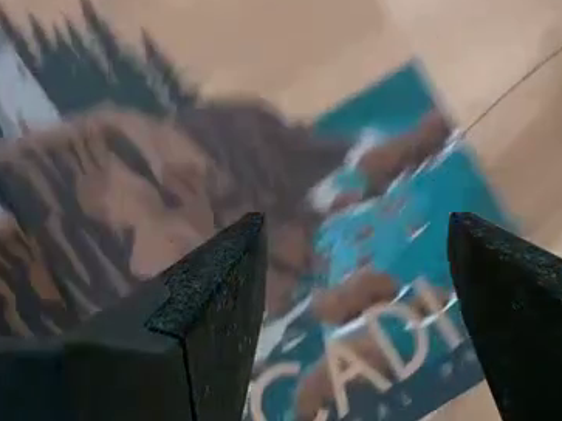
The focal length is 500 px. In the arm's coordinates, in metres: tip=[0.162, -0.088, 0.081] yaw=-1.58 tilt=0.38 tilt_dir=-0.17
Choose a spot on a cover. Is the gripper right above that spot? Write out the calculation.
Cover: at (127, 189)
Going straight down, the gripper lands at: (328, 201)
Gap right in the image ≈ -0.079 m
Gap up in the image ≈ 0.005 m
Image right, in the arm's axes = (cos(yaw), sin(yaw)) = (cos(-1.58), sin(-1.58)) = (-0.009, -1.000)
Image up, in the arm's axes = (-sin(yaw), cos(yaw)) = (1.000, -0.009)
Move = gap right × image right + gap up × image up = -0.079 × (-0.009, -1.000) + 0.005 × (1.000, -0.009) = (0.006, 0.079) m
Target = tip + move = (0.162, -0.088) + (0.006, 0.079) = (0.168, -0.009) m
Length of the move = √(0.006² + 0.079²) = 0.079 m
Lined up (within 0.02 m)? 0.079 ≥ 0.02, so no
